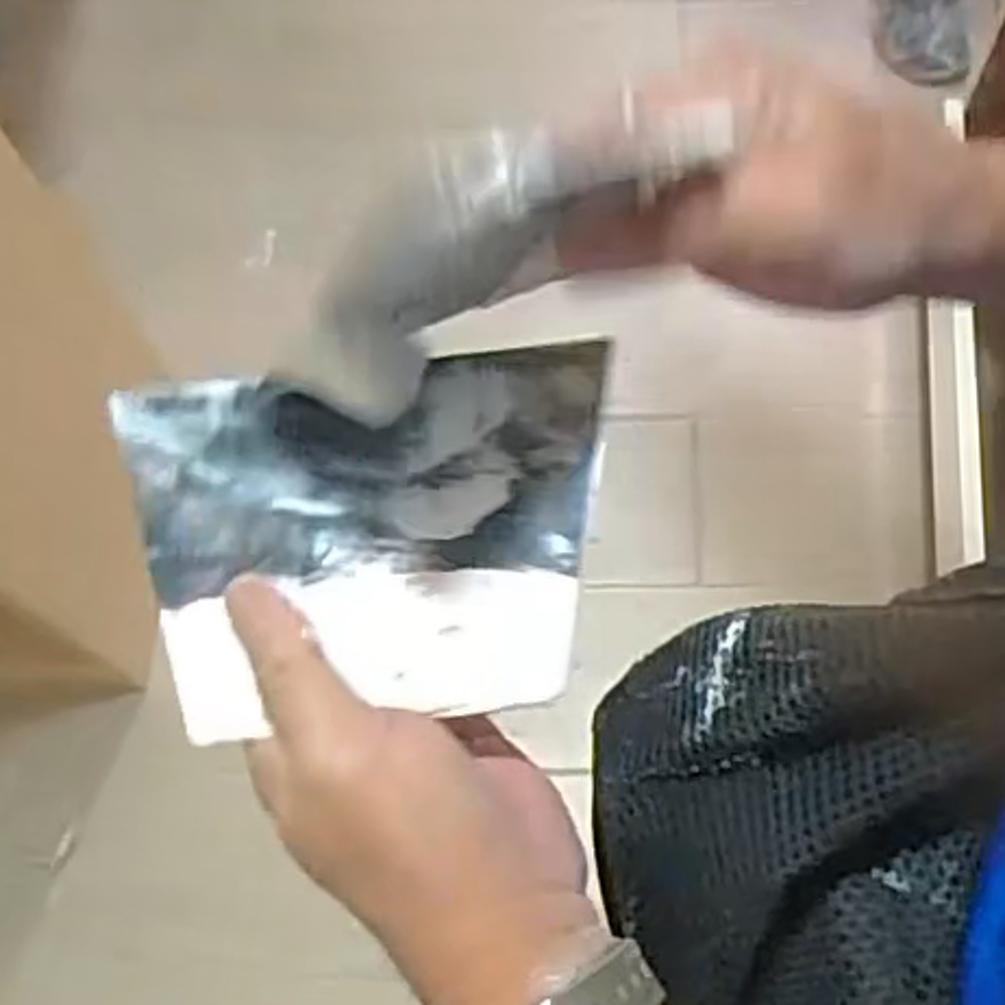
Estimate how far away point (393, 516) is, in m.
0.349
